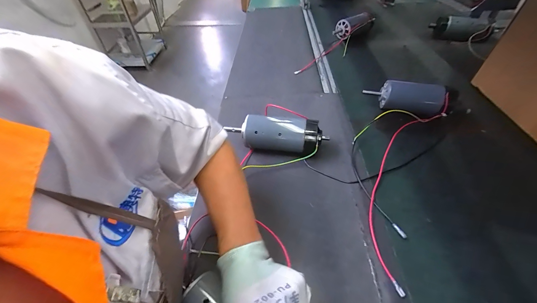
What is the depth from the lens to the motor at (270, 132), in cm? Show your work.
Edges: (226, 126), (328, 140)
Real size parallel to the image plane ≈ 23.5 cm
Apparent size = √((328 - 226)² + (140 - 126)²) = 103 px
Focal length ≈ 230 px
Depth = focal length × real size / apparent size = 230 × 23.5 / 103 = 52.5 cm
